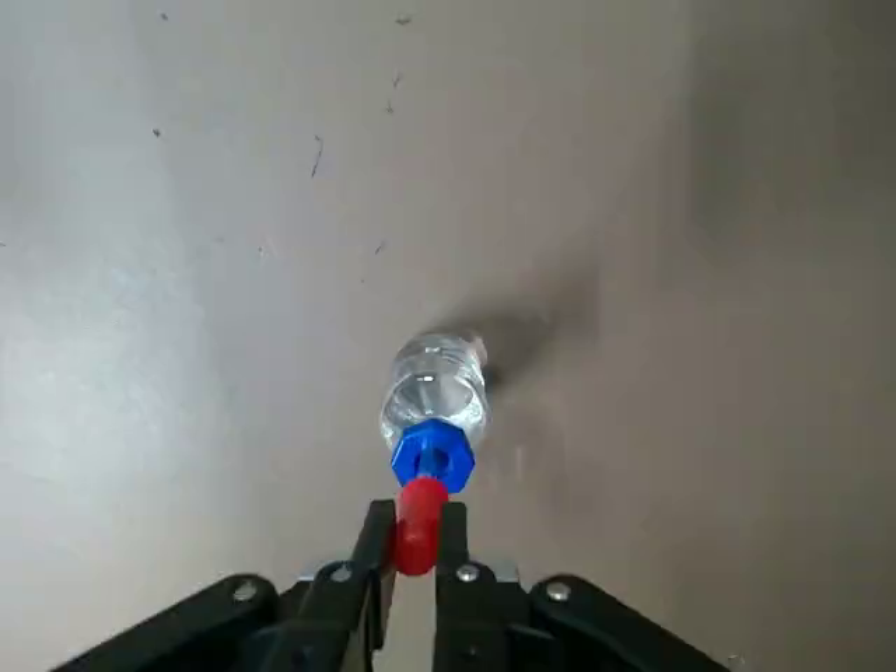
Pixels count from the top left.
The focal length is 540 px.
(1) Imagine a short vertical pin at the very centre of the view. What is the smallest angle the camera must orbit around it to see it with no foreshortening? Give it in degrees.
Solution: 71
